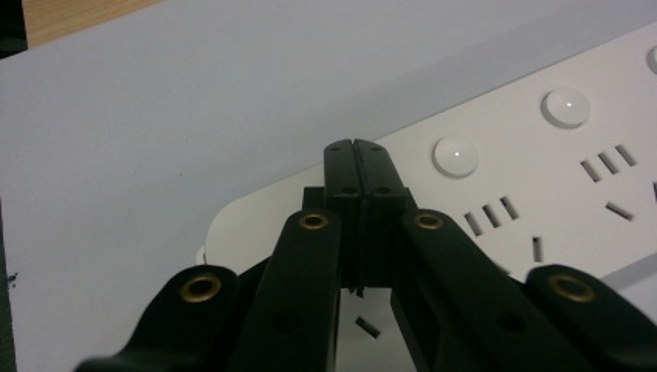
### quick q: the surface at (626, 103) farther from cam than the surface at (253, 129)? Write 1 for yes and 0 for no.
0

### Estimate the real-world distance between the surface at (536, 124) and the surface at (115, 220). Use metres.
0.173 m.

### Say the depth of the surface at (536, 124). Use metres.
0.114 m.

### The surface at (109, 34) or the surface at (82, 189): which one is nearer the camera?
The surface at (82, 189).

